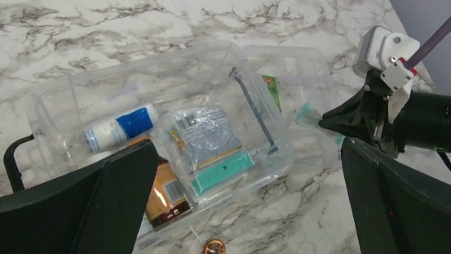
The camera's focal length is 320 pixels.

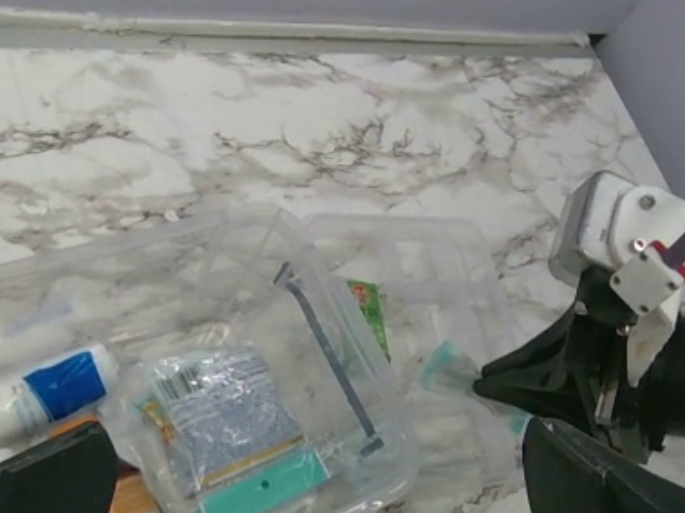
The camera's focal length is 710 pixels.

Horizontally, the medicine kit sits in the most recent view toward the left.
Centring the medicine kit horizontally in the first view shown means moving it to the right.
